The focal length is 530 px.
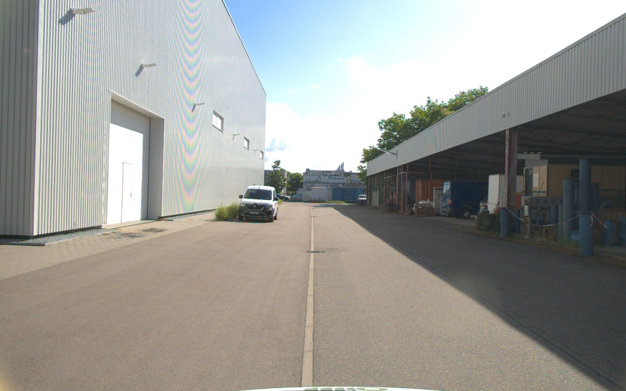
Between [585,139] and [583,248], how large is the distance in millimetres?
20824

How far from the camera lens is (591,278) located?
9.50 metres

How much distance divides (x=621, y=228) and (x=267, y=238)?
434 inches

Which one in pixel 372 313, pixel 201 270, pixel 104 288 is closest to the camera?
pixel 372 313

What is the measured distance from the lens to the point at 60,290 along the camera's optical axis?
7.60 meters

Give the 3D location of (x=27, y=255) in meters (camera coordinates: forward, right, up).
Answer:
(10.90, -6.02, -1.26)

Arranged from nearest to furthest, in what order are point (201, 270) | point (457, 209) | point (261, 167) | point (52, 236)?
1. point (201, 270)
2. point (52, 236)
3. point (457, 209)
4. point (261, 167)

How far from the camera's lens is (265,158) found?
2881 inches

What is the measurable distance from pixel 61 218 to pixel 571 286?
40.9 ft

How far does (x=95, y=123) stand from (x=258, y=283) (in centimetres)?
1002

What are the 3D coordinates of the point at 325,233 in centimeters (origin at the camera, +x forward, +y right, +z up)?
(2110, 30, -157)

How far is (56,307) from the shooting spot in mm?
6526

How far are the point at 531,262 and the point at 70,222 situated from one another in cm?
1210

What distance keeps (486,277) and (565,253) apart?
4992 millimetres

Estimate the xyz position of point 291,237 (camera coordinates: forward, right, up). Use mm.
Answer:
(18912, -959, -1555)

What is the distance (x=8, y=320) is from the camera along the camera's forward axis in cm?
577

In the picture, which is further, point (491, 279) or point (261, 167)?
point (261, 167)

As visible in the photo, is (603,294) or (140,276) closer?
(603,294)

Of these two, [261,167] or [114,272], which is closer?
[114,272]

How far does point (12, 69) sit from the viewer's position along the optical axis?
12821mm

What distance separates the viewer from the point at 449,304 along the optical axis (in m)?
7.34

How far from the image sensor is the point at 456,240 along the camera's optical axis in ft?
56.7

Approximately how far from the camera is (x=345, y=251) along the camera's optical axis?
1466cm
